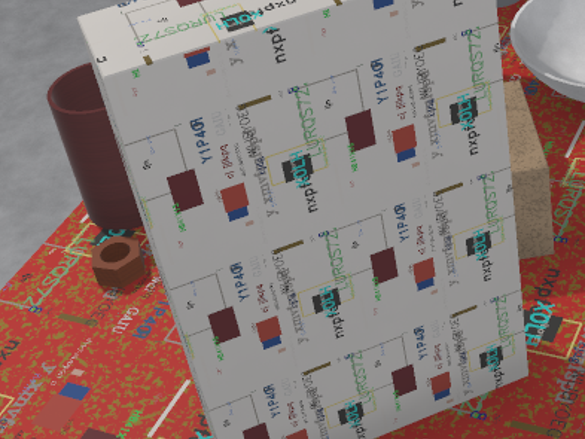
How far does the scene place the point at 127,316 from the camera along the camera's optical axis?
0.84m

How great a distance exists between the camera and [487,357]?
714mm

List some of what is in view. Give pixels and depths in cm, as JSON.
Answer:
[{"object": "nut", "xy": [118, 262], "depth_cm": 85.6}]

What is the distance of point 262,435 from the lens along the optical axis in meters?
0.69

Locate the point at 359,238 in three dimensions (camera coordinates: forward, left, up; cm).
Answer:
(63.1, -3.4, -1.0)

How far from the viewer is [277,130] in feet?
1.90

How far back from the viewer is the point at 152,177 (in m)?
0.57

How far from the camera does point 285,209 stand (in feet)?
1.99

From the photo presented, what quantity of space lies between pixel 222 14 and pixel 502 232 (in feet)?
0.66

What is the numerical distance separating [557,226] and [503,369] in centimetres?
14.5

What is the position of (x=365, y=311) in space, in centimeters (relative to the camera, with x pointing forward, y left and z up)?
(66.2, -3.8, -4.8)

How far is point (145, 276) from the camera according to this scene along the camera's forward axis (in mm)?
867

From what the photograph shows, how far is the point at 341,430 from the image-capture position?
0.71 m
